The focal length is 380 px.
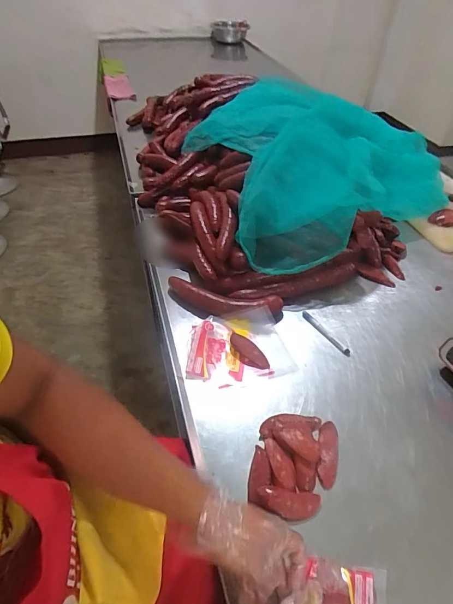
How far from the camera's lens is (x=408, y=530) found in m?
0.558

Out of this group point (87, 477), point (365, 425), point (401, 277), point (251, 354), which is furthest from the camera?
point (401, 277)

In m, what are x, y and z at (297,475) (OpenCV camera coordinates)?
(0.112, 0.272, 0.592)

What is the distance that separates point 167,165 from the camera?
1167 mm

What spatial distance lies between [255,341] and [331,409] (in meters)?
0.196

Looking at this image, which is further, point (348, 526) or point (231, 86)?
point (231, 86)

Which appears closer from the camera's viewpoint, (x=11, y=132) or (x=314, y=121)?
(x=314, y=121)

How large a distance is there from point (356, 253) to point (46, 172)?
2.350 meters

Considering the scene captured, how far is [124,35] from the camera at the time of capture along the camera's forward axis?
2.108 m

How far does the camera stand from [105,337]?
1743mm

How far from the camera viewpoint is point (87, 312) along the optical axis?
1.828 metres

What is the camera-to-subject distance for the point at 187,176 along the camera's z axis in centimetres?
107.9

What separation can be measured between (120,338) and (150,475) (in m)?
1.341

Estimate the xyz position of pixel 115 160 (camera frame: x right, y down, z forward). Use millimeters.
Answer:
(-749, -960, 2562)

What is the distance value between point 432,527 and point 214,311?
52.5 cm

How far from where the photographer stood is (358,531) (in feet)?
1.830

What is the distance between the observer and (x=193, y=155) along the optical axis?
1.115m

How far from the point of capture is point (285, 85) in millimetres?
1136

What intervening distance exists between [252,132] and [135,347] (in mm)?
1052

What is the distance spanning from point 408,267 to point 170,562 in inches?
33.63

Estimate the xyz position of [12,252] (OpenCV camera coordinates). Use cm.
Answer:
(-120.6, -28.2, 213.3)

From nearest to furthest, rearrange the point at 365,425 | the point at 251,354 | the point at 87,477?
1. the point at 87,477
2. the point at 365,425
3. the point at 251,354

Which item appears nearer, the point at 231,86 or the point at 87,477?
the point at 87,477
